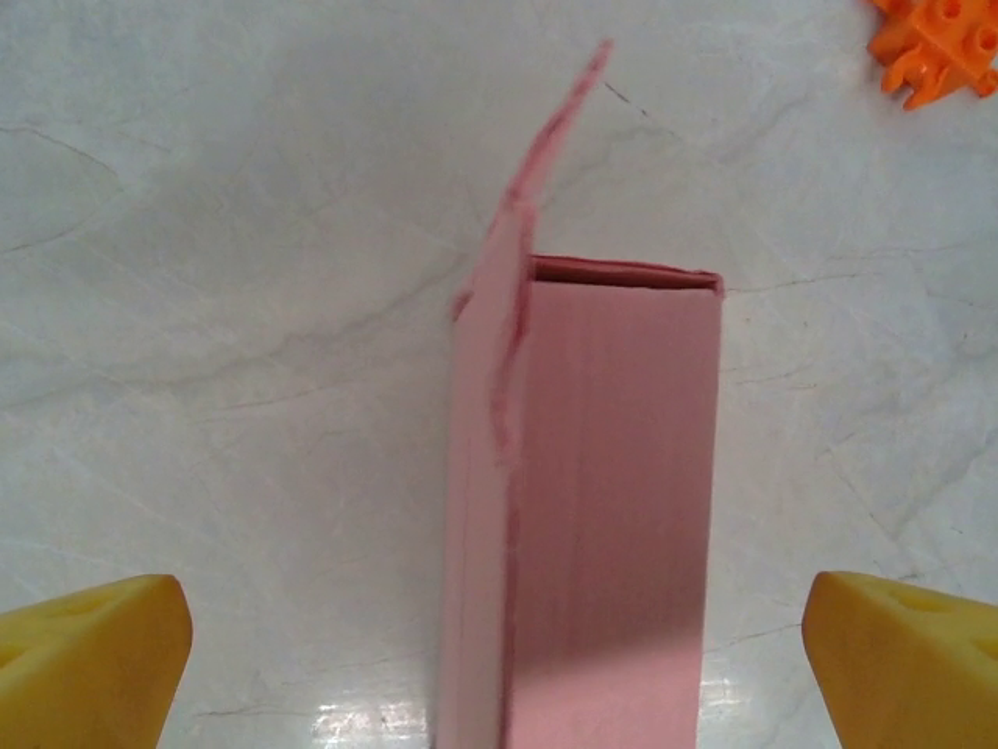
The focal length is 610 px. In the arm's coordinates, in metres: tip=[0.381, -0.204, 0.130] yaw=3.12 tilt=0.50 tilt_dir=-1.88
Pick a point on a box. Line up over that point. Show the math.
Box: at (608, 500)
Going straight down, the gripper lands at: (495, 608)
Error right in the picture ≈ 0.018 m
Error up in the picture ≈ 0.016 m
Picture right, in the arm's axes = (cos(yaw), sin(yaw)) = (cos(3.12), sin(3.12)) = (-1.000, 0.022)
Picture up, in the arm's axes = (-sin(yaw), cos(yaw)) = (-0.022, -1.000)
Move = error right × picture right + error up × picture up = 0.018 × (-1.000, 0.022) + 0.016 × (-0.022, -1.000) = (-0.018, -0.016) m
Target = tip + move = (0.381, -0.204) + (-0.018, -0.016) = (0.363, -0.220) m
Length of the move = √((-0.018)² + (-0.016)²) = 0.024 m
Lined up before the move (within 0.02 m)? 0.024 ≥ 0.02, so no
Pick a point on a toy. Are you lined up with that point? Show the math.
Toy: at (936, 47)
Going straight down, the gripper lands at: (495, 608)
Error right in the picture ≈ 0.158 m
Error up in the picture ≈ 0.142 m
Picture right, in the arm's axes = (cos(yaw), sin(yaw)) = (cos(3.12), sin(3.12)) = (-1.000, 0.022)
Picture up, in the arm's axes = (-sin(yaw), cos(yaw)) = (-0.022, -1.000)
Move = error right × picture right + error up × picture up = 0.158 × (-1.000, 0.022) + 0.142 × (-0.022, -1.000) = (-0.161, -0.139) m
Target = tip + move = (0.381, -0.204) + (-0.161, -0.139) = (0.220, -0.343) m
Length of the move = √((-0.161)² + (-0.139)²) = 0.213 m
Lined up (within 0.02 m)? 0.213 ≥ 0.02, so no
